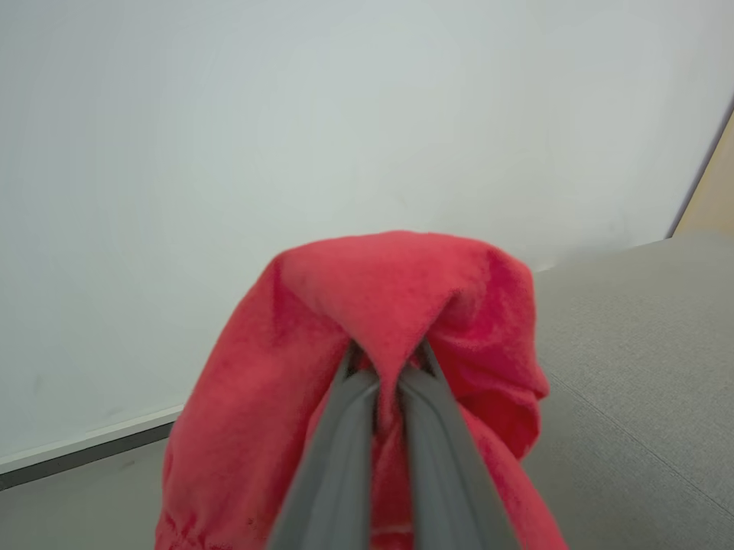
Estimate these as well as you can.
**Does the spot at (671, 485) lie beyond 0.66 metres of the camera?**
Nope

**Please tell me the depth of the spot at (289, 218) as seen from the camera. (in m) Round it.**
0.65 metres

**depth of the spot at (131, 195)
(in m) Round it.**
0.52 metres

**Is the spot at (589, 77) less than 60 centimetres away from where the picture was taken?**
Nope

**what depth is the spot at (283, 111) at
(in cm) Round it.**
57 centimetres

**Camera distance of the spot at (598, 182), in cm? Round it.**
107 centimetres

